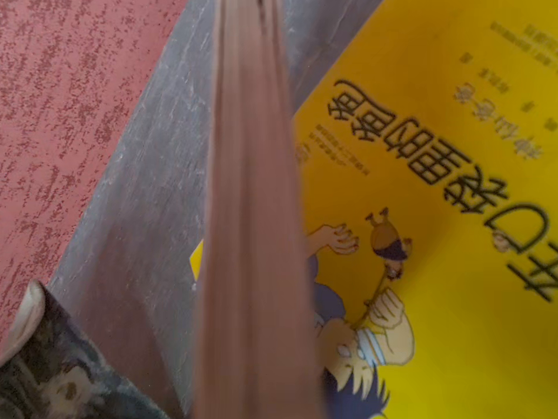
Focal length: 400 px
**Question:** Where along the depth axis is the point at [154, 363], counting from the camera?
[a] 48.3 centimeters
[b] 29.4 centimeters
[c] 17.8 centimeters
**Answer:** b

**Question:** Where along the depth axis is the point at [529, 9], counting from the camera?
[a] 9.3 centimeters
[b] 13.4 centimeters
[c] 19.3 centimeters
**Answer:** b

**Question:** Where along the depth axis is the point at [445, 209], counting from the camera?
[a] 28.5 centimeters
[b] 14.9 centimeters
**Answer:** b

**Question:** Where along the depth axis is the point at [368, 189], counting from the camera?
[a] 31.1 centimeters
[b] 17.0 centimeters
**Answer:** b

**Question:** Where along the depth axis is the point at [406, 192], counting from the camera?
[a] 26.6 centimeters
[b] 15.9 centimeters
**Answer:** b

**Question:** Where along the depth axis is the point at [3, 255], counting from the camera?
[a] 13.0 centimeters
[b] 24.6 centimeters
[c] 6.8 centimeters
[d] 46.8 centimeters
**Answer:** d

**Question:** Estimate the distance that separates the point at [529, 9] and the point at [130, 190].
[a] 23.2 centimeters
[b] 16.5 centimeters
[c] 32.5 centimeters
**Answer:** c

